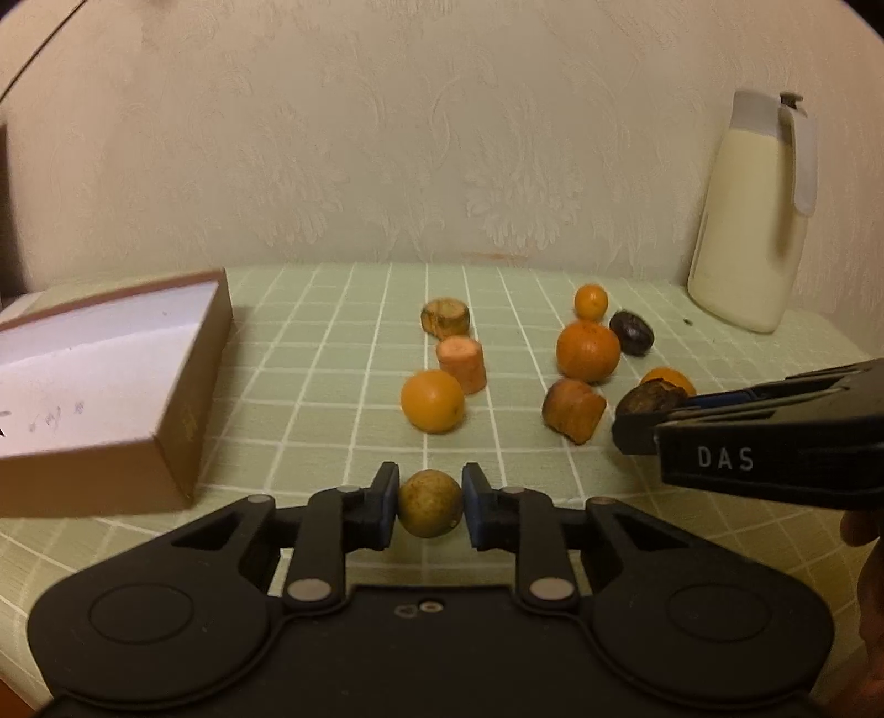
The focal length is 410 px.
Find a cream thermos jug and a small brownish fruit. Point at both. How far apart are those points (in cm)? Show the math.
Cream thermos jug: at (762, 183), depth ≈ 28.6 cm
Small brownish fruit: at (431, 500), depth ≈ 13.4 cm
Gap across the image ≈ 41.2 cm
Depth gap = 28.6 − 13.4 = 15.2 cm
Total distance = √(gap across the image² + depth gap²) = √(41.2² + 15.2²) = 43.9 cm
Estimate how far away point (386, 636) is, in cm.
5.2
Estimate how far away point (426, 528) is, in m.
0.132
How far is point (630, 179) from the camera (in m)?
0.416
